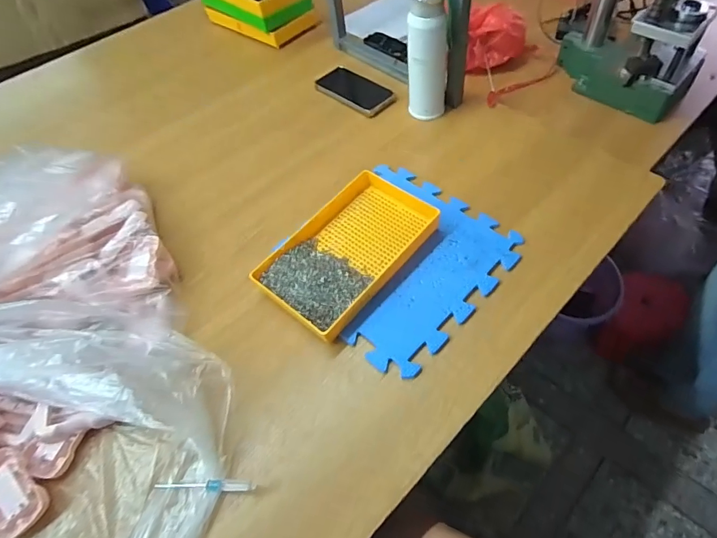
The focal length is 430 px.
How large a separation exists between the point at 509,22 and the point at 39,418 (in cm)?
104.0

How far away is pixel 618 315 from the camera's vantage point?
1.253 meters

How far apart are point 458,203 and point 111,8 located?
1.436 m

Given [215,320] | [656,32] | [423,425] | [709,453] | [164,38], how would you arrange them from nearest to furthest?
1. [423,425]
2. [215,320]
3. [656,32]
4. [164,38]
5. [709,453]

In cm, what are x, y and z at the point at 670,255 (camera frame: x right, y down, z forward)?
(103.4, -4.4, 135.6)

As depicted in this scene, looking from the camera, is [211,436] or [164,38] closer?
[211,436]

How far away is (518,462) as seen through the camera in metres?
1.082

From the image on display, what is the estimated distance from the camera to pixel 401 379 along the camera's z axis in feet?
1.745

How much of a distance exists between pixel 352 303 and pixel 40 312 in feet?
1.189

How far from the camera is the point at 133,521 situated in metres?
0.484

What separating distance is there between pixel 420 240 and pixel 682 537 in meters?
1.127

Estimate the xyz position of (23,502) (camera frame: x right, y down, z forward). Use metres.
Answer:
(-0.350, 0.246, 0.491)

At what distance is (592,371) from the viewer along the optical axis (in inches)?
50.36

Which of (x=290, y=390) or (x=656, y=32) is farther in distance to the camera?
(x=656, y=32)

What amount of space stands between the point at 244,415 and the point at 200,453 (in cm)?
5.9

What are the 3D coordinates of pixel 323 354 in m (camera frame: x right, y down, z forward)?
(-0.043, 0.111, 0.567)

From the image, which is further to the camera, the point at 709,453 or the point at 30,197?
the point at 709,453

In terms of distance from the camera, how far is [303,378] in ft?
1.810

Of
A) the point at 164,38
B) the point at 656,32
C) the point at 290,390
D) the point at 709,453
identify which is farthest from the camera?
the point at 709,453

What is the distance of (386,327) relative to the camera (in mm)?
570

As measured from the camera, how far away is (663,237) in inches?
53.56

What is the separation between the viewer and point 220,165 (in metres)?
0.789

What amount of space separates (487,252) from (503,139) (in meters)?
0.284
